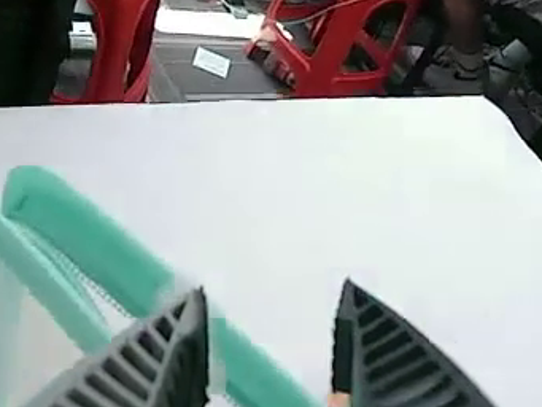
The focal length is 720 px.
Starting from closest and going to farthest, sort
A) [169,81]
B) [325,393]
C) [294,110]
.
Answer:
[325,393] < [294,110] < [169,81]

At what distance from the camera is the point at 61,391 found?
0.099 metres

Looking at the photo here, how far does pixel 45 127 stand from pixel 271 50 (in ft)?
5.424

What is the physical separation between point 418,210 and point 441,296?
0.085 metres

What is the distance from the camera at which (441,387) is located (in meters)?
0.102

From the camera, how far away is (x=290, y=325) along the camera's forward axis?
17.52 inches

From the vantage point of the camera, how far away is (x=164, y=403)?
0.104m

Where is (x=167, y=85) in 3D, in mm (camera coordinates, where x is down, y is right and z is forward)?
(-319, -278, 1911)

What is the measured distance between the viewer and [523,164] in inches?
26.59

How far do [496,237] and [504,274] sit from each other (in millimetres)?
39

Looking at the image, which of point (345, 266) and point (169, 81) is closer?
point (345, 266)

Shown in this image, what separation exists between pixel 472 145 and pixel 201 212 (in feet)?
0.995

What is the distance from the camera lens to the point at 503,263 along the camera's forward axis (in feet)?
1.844

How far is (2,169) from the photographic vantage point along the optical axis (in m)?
0.448

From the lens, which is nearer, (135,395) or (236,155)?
(135,395)

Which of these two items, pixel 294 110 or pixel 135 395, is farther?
pixel 294 110

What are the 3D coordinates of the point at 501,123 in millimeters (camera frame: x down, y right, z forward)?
(-80, 229, 718)

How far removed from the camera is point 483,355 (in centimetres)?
48.6

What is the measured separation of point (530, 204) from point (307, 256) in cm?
24.9

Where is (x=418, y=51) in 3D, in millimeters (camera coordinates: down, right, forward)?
(-449, 437, 2114)

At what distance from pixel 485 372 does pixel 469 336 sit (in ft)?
0.090

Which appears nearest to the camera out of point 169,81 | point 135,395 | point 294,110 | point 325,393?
point 135,395

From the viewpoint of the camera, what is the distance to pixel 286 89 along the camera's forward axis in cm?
208.2
